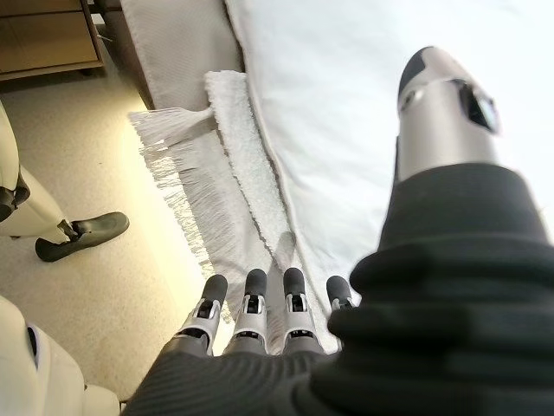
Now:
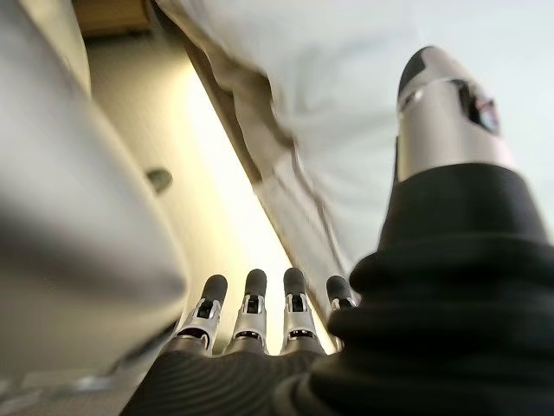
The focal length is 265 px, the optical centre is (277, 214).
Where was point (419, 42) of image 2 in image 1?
[330, 92]
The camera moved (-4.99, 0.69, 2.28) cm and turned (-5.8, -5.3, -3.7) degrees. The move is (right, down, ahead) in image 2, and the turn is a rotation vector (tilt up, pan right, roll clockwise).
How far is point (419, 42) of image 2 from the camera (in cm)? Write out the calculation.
In image 1: (330, 92)
Lens distortion: small
Corrected for the turn = (330, 92) rotated by (5.8, 5.3, 3.7) degrees = (369, 59)
Disparity in x = 369 − 419 = -50 px
Pixels from centre = 369 − 277 = 92 px
Depth = (focal length × move right − pixels from centre × move ahead) / disparity = (265 × (-4.99) − 92 × 2.28) / (-50) = (-1322.35 − 209.76) / (-50) = -1532.11 / (-50) = 30.6 cm
